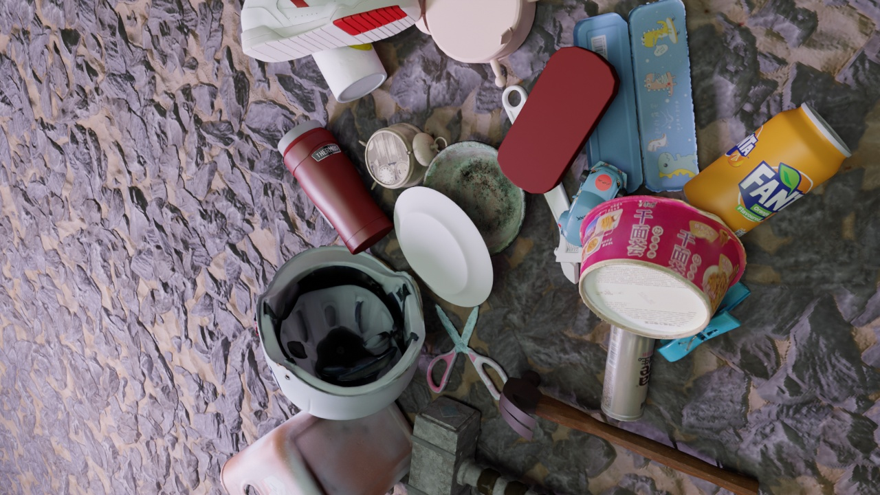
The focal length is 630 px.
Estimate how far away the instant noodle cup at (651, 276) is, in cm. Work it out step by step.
Opposite edges: (580, 266), (745, 266)
Actual span ≈ 17.8 cm
Span in the image = 745 - 580 = 165 px
Distance from the camera = focal length × actual span / span in the image = 630 × 17.8 / 165 = 68.0 cm
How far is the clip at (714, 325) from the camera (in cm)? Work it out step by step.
Opposite edges: (663, 357), (749, 292)
Actual span ≈ 12.5 cm
Span in the image = √((749 - 663)² + (357 - 292)²) = 108 px
Distance from the camera = focal length × actual span / span in the image = 630 × 12.5 / 108 = 72.9 cm
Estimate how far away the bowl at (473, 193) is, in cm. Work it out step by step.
Opposite edges: (441, 150), (519, 231)
Actual span ≈ 15.1 cm
Span in the image = √((519 - 441)² + (231 - 150)²) = 112 px
Distance from the camera = focal length × actual span / span in the image = 630 × 15.1 / 112 = 84.9 cm
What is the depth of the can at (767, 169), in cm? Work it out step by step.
Opposite edges: (699, 209), (821, 117)
Actual span ≈ 15.6 cm
Span in the image = √((821 - 699)² + (209 - 117)²) = 153 px
Distance from the camera = focal length × actual span / span in the image = 630 × 15.6 / 153 = 64.2 cm
